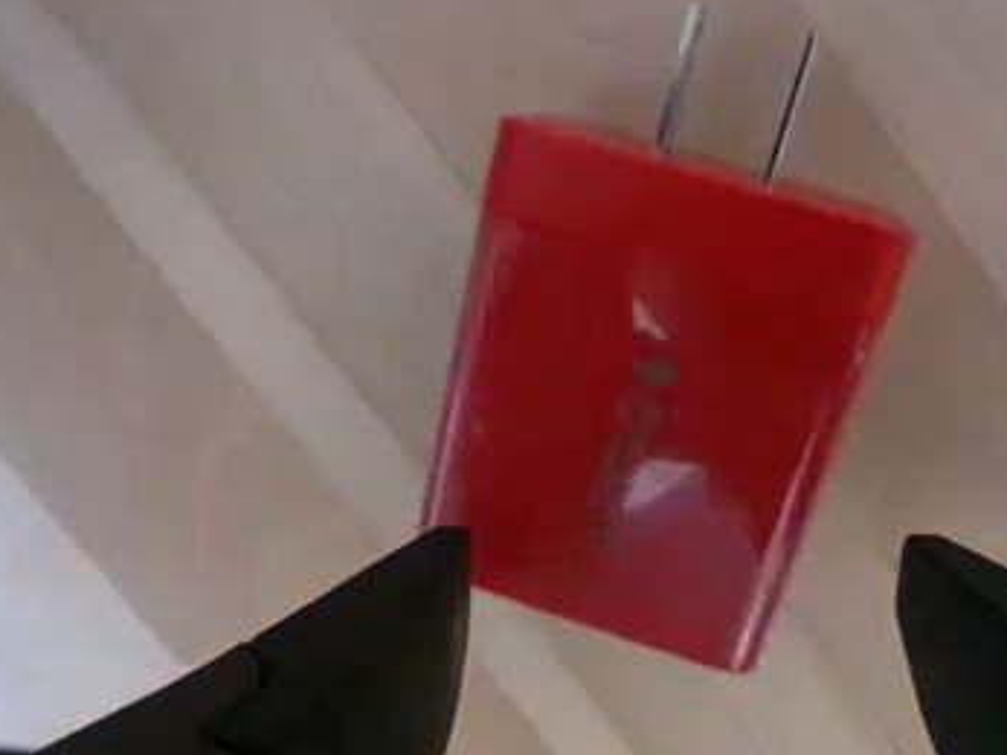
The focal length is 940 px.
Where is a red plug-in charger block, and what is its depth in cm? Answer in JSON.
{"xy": [680, 297], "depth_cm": 10.1}
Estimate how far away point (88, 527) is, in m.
0.16
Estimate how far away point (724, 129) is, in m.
0.12
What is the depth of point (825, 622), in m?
0.14
